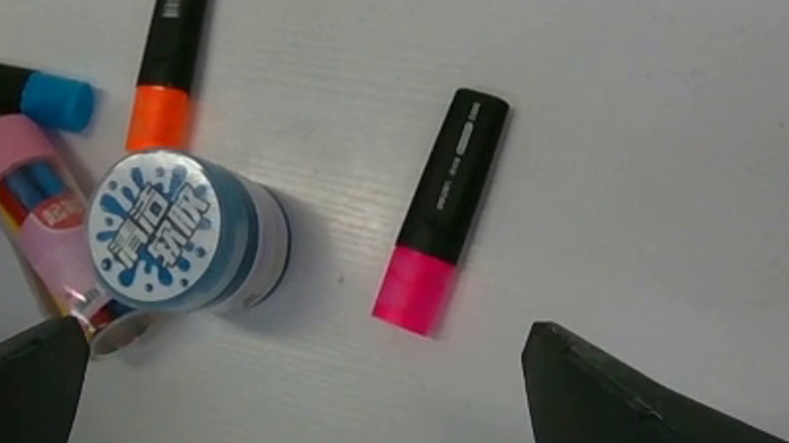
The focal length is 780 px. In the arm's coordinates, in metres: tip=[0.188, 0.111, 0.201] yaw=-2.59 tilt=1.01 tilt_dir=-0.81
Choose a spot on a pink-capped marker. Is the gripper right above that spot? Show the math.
Pink-capped marker: at (420, 278)
Where the gripper would land: (458, 330)
Error right in the image ≈ -0.014 m
Error up in the image ≈ 0.021 m
Image right, in the arm's axes = (cos(yaw), sin(yaw)) = (cos(-2.59), sin(-2.59)) = (-0.852, -0.524)
Image up, in the arm's axes = (-sin(yaw), cos(yaw)) = (0.524, -0.852)
Move = error right × image right + error up × image up = -0.014 × (-0.852, -0.524) + 0.021 × (0.524, -0.852) = (0.023, -0.011) m
New position = tip + move = (0.188, 0.111) + (0.023, -0.011) = (0.211, 0.100) m
Distance to move = √(0.023² + (-0.011)²) = 0.025 m
Lined up (within 0.02 m)? 0.025 ≥ 0.02, so no
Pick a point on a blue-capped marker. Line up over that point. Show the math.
Blue-capped marker: at (52, 101)
Where the gripper would land: (458, 330)
Error right in the image ≈ -0.196 m
Error up in the image ≈ 0.111 m
Image right, in the arm's axes = (cos(yaw), sin(yaw)) = (cos(-2.59), sin(-2.59)) = (-0.852, -0.524)
Image up, in the arm's axes = (-sin(yaw), cos(yaw)) = (0.524, -0.852)
Move = error right × image right + error up × image up = -0.196 × (-0.852, -0.524) + 0.111 × (0.524, -0.852) = (0.225, 0.008) m
New position = tip + move = (0.188, 0.111) + (0.225, 0.008) = (0.413, 0.119) m
Distance to move = √(0.225² + 0.008²) = 0.225 m
Lined up before moving (within 0.02 m)? 0.225 ≥ 0.02, so no
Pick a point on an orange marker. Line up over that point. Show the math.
Orange marker: at (170, 58)
Where the gripper would land: (458, 330)
Error right in the image ≈ -0.132 m
Error up in the image ≈ 0.127 m
Image right, in the arm's axes = (cos(yaw), sin(yaw)) = (cos(-2.59), sin(-2.59)) = (-0.852, -0.524)
Image up, in the arm's axes = (-sin(yaw), cos(yaw)) = (0.524, -0.852)
Move = error right × image right + error up × image up = -0.132 × (-0.852, -0.524) + 0.127 × (0.524, -0.852) = (0.179, -0.039) m
New position = tip + move = (0.188, 0.111) + (0.179, -0.039) = (0.367, 0.072) m
Distance to move = √(0.179² + (-0.039)²) = 0.183 m
Lined up before moving (within 0.02 m)? 0.183 ≥ 0.02, so no
